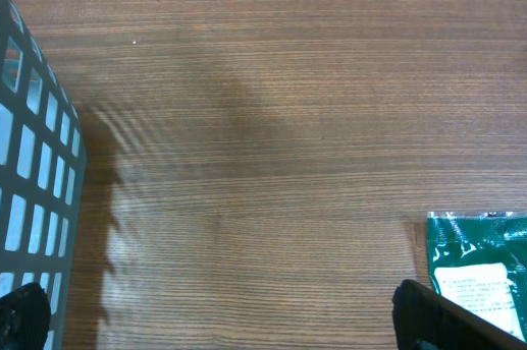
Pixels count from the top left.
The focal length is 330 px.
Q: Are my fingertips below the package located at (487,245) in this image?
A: Yes.
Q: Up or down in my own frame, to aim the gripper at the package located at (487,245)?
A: Down.
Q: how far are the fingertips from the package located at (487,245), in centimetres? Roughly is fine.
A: About 28cm.
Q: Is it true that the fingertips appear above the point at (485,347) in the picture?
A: Yes.
